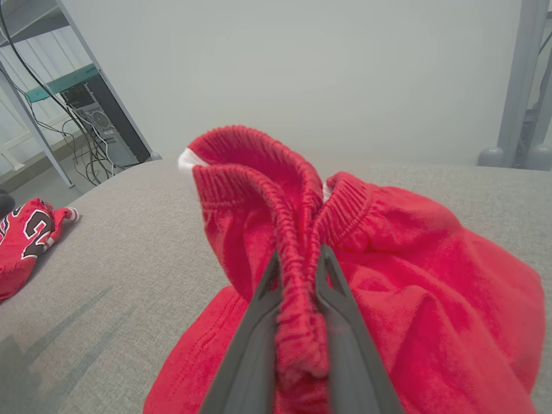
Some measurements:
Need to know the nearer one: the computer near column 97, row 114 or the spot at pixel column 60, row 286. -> spot at pixel column 60, row 286
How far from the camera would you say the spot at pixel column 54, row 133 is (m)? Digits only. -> 2.430
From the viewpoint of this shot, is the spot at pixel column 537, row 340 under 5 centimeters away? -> no
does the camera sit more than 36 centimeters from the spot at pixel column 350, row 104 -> yes
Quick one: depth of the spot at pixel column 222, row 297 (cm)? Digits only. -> 19.8
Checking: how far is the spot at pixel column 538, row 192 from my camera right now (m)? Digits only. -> 0.219
